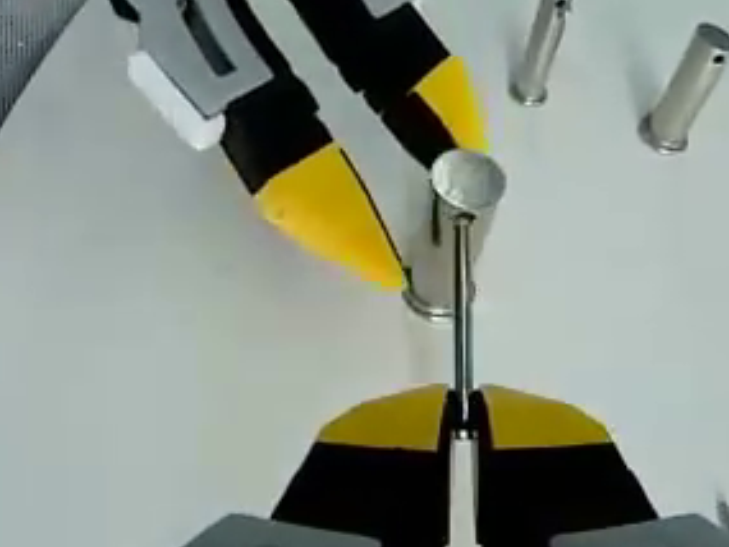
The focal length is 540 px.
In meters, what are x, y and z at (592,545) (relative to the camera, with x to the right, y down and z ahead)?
(0.027, 0.036, 0.058)

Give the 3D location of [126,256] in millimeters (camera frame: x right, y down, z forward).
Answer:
(-90, -2, 193)

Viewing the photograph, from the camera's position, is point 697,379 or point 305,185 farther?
point 697,379

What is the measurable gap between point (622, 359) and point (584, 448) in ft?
0.347

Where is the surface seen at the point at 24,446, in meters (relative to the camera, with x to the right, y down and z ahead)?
(-0.118, 0.066, 0.155)

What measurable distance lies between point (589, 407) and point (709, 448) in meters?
0.049

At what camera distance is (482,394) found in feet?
0.381

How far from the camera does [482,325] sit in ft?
0.600

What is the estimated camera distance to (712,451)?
0.511 ft

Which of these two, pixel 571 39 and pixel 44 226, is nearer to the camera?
pixel 44 226

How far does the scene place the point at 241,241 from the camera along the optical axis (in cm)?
19.7

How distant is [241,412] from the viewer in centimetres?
16.7

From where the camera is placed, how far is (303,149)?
0.134 metres

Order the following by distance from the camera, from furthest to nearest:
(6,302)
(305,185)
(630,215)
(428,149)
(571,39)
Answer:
(571,39) → (630,215) → (6,302) → (428,149) → (305,185)

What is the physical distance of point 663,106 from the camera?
0.687 ft

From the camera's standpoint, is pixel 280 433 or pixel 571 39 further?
pixel 571 39

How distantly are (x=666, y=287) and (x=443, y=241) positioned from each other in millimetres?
104

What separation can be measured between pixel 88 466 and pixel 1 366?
5.3cm

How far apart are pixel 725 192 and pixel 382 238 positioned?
176 mm

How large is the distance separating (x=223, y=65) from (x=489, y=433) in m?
0.106

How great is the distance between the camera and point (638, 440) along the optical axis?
0.160m

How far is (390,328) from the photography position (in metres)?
0.182

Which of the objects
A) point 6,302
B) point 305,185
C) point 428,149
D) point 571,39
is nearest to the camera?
point 305,185
